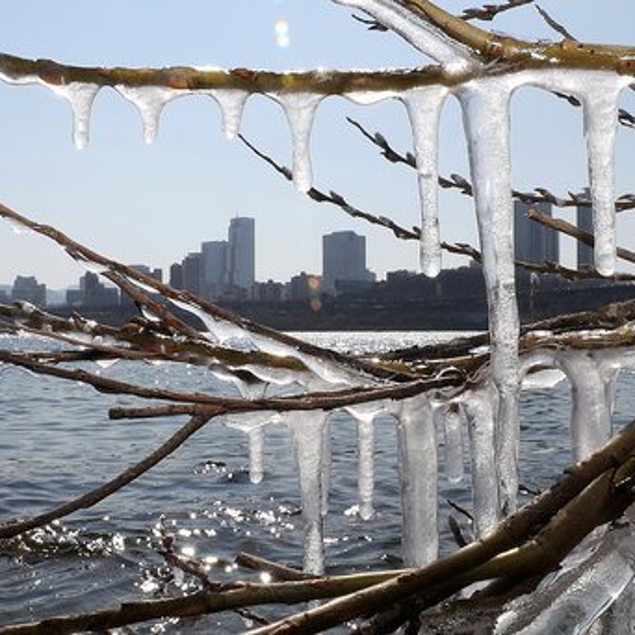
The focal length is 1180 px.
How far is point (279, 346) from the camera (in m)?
0.837
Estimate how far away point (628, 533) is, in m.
0.633
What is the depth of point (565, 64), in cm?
68.3
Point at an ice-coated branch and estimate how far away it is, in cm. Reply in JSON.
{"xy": [101, 260], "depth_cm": 80.3}
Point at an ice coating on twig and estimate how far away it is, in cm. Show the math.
Location: (496, 260)
Edge pixels: (485, 78), (515, 509)
Size in pixels = √((515 − 485)² + (509 − 78)²) = 432 px
True size ≈ 27.5 cm
Depth = focal length × true size ÷ size in pixels = 1180 × 27.5 ÷ 432 = 75.1 cm
